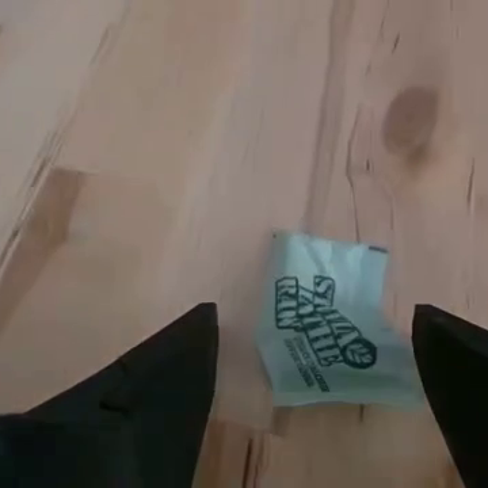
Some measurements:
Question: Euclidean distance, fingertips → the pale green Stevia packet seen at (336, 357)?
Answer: 15 mm

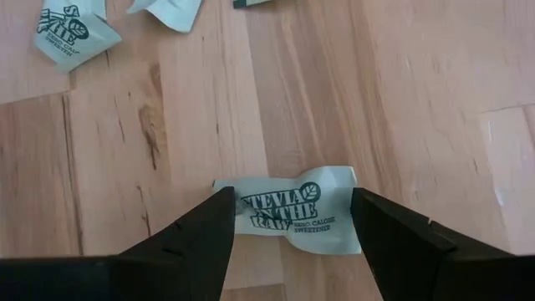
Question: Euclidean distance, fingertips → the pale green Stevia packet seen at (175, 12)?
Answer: 108 mm

